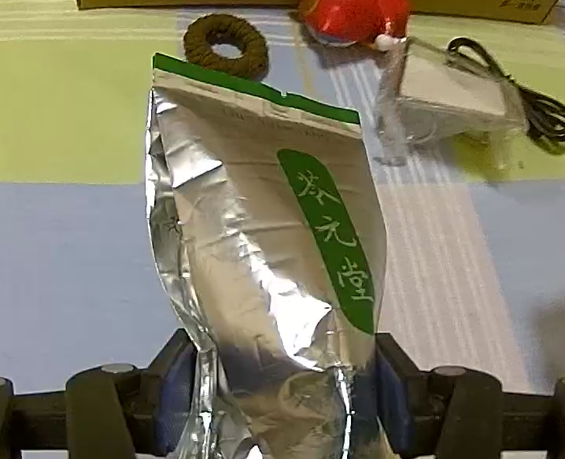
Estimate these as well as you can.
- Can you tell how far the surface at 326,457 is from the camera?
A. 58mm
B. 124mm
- B. 124mm
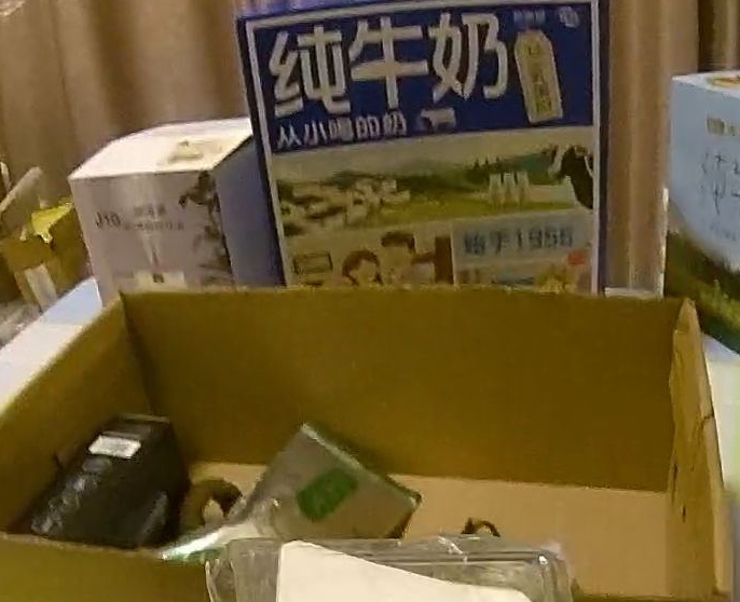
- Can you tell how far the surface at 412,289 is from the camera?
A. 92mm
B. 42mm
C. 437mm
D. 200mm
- C. 437mm
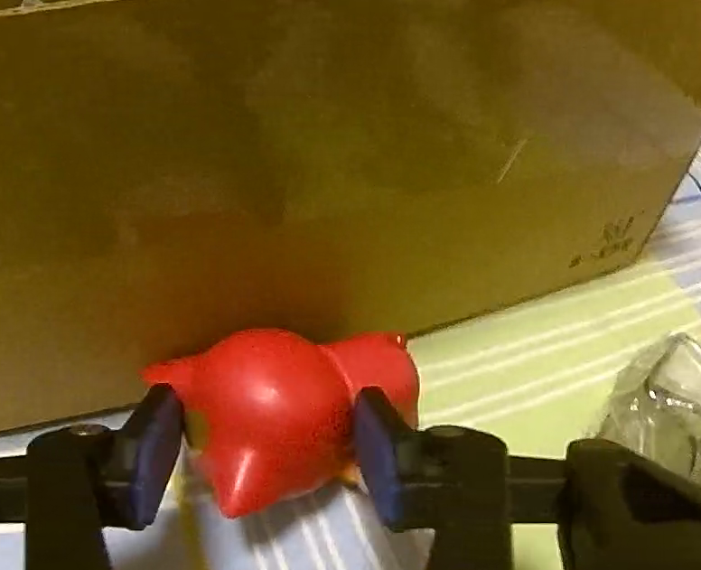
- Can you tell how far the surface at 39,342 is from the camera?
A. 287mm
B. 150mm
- B. 150mm
